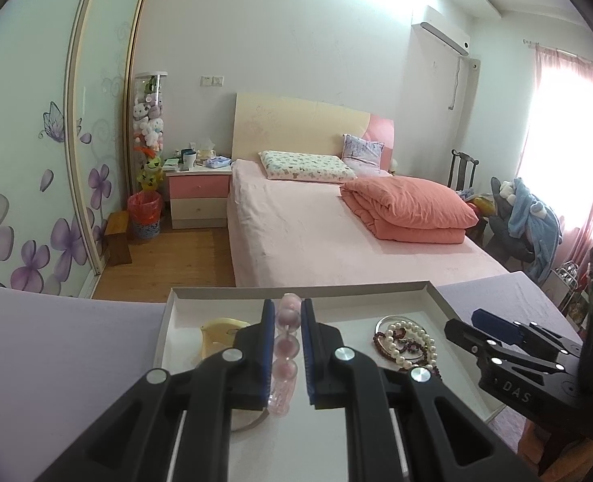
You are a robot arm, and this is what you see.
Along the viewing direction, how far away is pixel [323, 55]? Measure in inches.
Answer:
I'd say 65.7 in.
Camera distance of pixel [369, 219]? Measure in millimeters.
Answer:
I'd estimate 1260 mm.
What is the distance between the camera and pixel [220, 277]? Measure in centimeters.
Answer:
Looks like 138.5 cm.
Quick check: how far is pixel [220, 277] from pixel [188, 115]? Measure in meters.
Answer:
Somewhere around 1.294 m.
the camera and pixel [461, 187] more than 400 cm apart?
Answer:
Nope.
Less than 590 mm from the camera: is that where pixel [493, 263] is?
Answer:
Nope.
